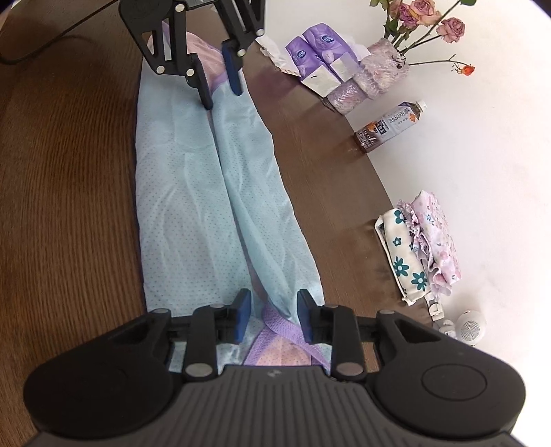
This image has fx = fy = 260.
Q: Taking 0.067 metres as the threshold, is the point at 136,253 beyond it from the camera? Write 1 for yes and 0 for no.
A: 1
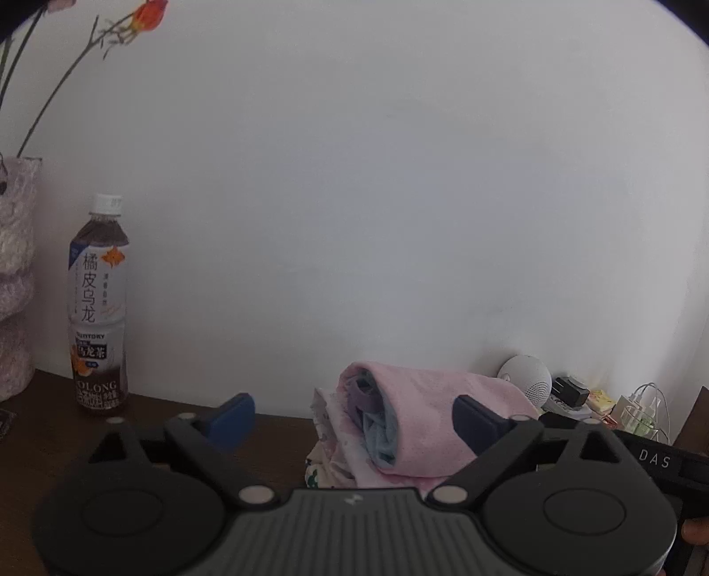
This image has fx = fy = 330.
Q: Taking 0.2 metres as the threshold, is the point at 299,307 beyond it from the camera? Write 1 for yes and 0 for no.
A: 1
